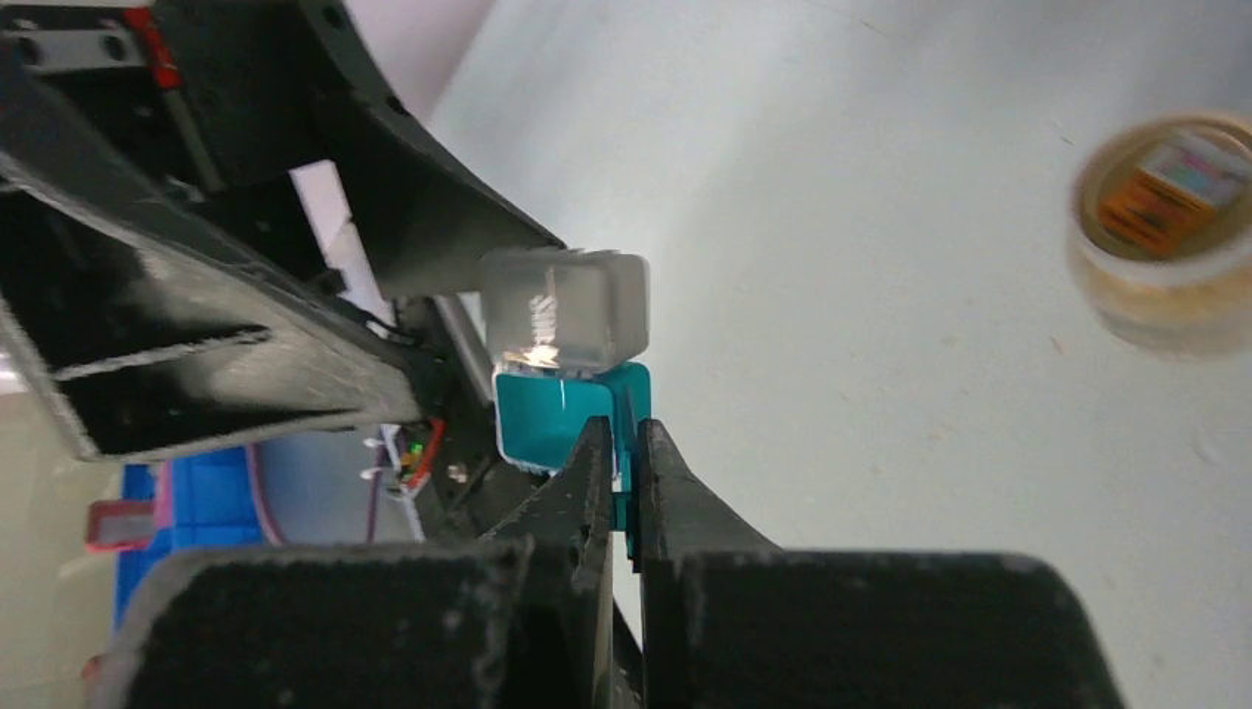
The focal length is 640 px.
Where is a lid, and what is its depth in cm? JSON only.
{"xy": [1162, 195], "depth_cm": 14.7}
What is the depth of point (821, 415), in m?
0.29
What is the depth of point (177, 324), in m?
0.14
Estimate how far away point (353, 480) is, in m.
0.58
